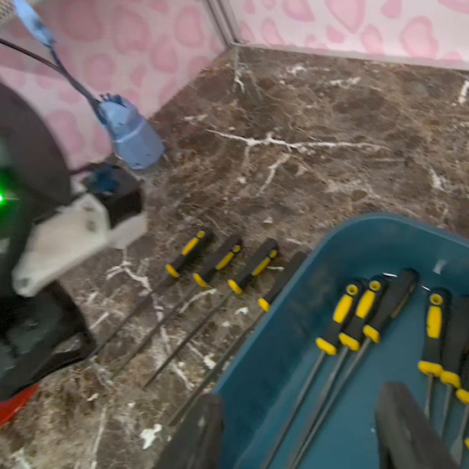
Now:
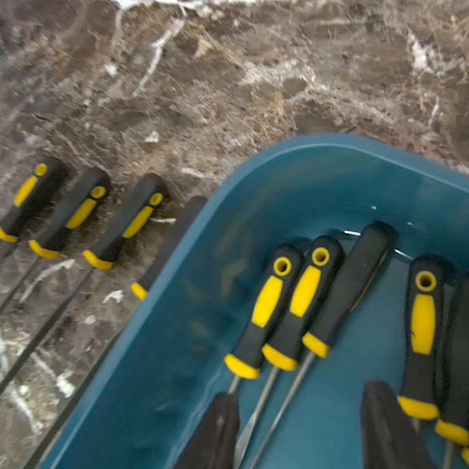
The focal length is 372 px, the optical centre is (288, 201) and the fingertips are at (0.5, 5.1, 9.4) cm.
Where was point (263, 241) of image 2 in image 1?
[340, 277]
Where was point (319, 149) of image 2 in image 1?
[379, 220]
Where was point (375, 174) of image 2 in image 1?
[406, 235]
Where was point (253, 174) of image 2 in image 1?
[338, 234]
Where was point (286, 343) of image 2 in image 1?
[353, 332]
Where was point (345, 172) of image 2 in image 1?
[393, 236]
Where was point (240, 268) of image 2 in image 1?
[327, 289]
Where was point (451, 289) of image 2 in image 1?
[450, 305]
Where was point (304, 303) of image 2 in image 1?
[365, 310]
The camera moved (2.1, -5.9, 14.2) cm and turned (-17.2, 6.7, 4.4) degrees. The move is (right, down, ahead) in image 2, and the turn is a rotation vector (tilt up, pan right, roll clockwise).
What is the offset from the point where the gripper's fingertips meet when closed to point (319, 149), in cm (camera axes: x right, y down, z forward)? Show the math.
Same point in image 1: (379, 220)
Lens distortion: small, but non-square pixels can throw off triangulation
Depth by eye ≈ 14.6 cm
Right of the camera = (x - centre x) * depth / focal length = (319 - 288) * 14.6 / 372 = 1.2 cm
Down from the camera = (y - centre y) * depth / focal length = (149 - 201) * 14.6 / 372 = -2.0 cm
From the fingertips = (right, down, depth) - fingertips = (1.2, -2.0, 14.6) - (0.5, 5.1, 9.4) = (0.7, -7.1, 5.2) cm
Would closing now pinch that exact spot? no
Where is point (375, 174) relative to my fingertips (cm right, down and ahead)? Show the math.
Same point in image 1: (406, 235)
Lens distortion: small, but non-square pixels can throw off triangulation
Depth by eye ≈ 14.5 cm
Right of the camera = (x - centre x) * depth / focal length = (375 - 288) * 14.5 / 372 = 3.4 cm
Down from the camera = (y - centre y) * depth / focal length = (174 - 201) * 14.5 / 372 = -1.1 cm
From the fingertips = (right, down, depth) - fingertips = (3.4, -1.1, 14.5) - (0.5, 5.1, 9.4) = (2.9, -6.2, 5.1) cm
Would closing now pinch that exact spot? no
